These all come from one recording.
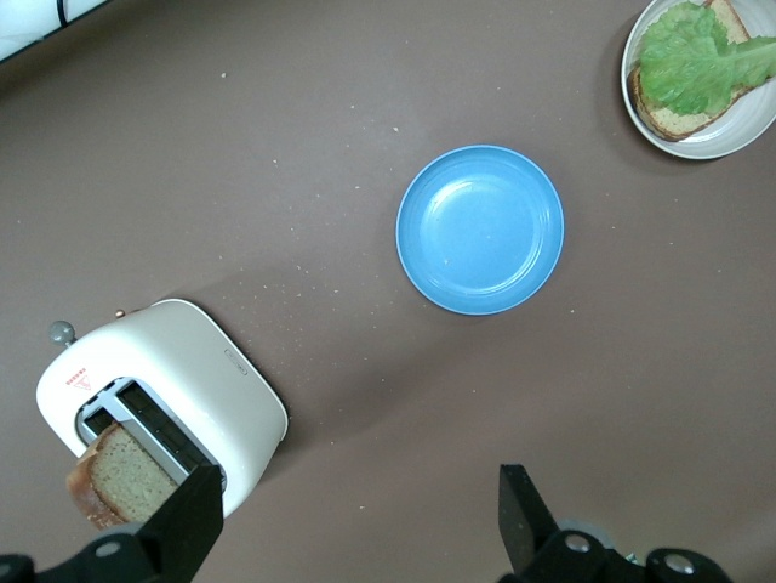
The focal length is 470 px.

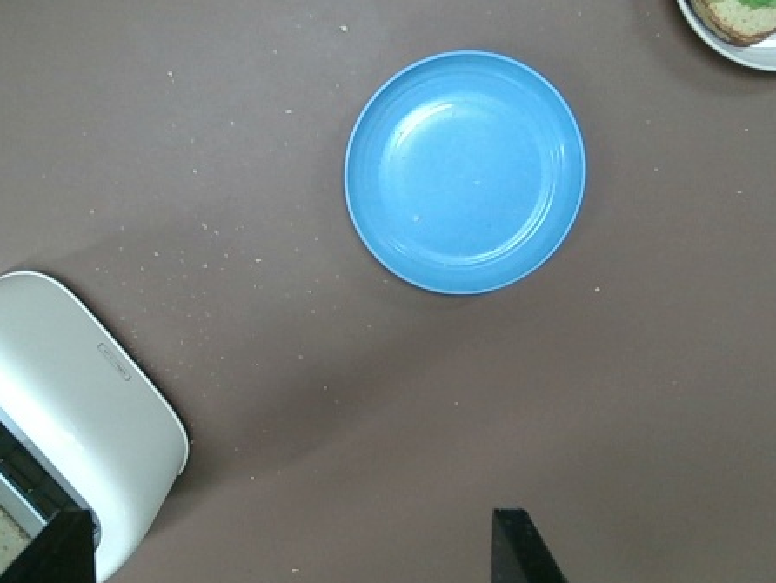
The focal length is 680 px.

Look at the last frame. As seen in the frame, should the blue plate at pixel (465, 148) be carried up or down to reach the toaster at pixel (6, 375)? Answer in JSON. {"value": "down"}
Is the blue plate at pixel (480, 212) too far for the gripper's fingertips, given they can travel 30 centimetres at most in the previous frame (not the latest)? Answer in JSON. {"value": true}
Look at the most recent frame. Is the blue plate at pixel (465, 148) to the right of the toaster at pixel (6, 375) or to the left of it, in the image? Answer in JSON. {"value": "right"}
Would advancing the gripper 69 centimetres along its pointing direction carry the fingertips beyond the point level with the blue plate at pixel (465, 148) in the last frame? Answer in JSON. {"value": true}
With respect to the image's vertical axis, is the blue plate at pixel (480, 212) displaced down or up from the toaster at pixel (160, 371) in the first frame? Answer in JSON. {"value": "up"}
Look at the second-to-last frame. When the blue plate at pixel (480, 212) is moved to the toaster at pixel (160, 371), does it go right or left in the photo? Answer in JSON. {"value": "left"}
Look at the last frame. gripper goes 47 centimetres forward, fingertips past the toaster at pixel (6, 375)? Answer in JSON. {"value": true}
